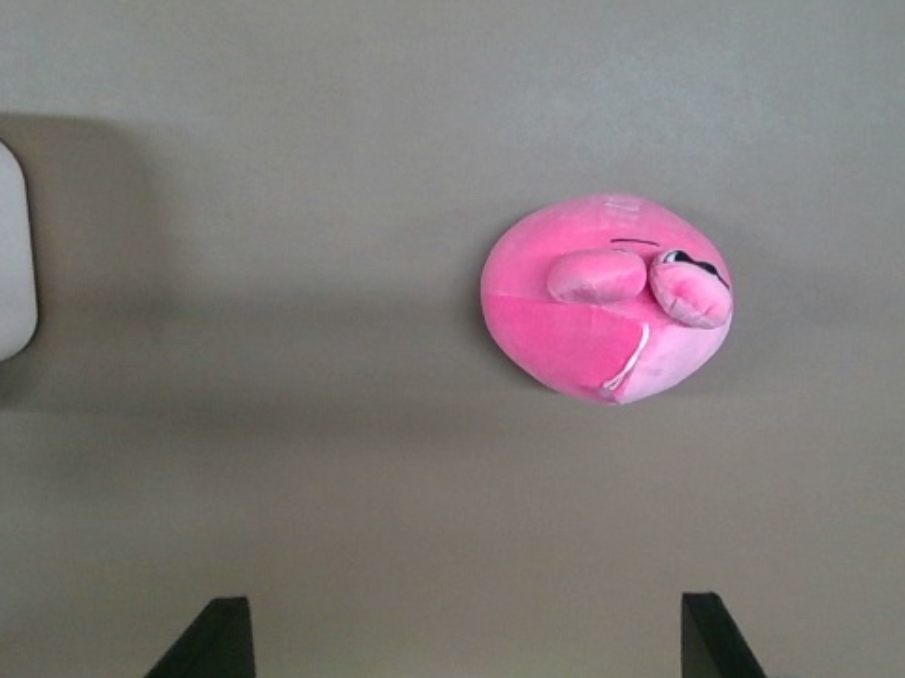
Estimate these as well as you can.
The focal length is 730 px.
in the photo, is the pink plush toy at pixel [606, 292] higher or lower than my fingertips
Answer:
Higher.
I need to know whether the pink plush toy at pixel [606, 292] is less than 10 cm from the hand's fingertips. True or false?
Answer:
False.
